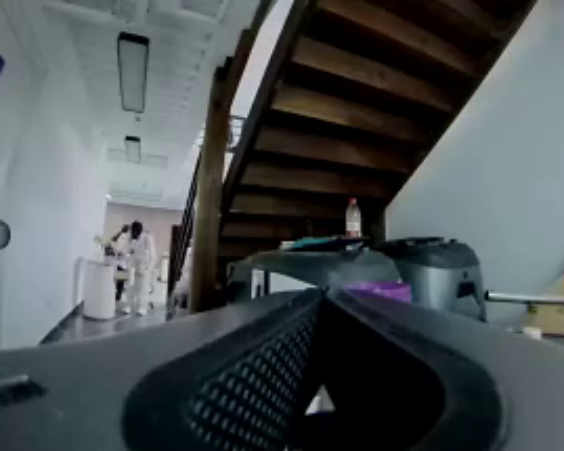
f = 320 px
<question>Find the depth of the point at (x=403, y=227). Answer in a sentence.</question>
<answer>The distance from the camera to the point at (x=403, y=227) is 223 centimeters.</answer>
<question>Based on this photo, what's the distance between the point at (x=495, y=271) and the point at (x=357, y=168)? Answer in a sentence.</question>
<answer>The vector from the point at (x=495, y=271) to the point at (x=357, y=168) has a length of 109 centimeters.</answer>
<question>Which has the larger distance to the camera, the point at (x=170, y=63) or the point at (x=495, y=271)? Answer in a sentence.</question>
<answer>Of the point at (x=170, y=63) and the point at (x=495, y=271), the one farther from the camera is the point at (x=170, y=63).</answer>
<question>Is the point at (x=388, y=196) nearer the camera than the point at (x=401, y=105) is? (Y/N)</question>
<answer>N</answer>
